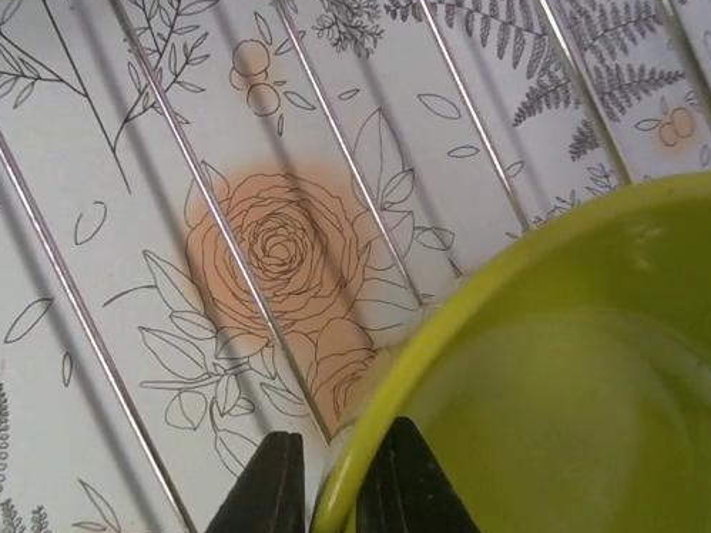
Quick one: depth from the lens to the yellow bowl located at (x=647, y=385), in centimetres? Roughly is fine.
14 centimetres
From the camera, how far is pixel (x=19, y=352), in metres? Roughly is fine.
0.13 metres
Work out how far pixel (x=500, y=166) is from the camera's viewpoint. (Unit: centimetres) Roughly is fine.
16 centimetres
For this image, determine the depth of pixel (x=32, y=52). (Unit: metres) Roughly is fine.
0.13 metres
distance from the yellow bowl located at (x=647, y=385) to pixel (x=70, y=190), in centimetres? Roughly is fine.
14 centimetres
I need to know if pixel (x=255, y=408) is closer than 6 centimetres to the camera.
no
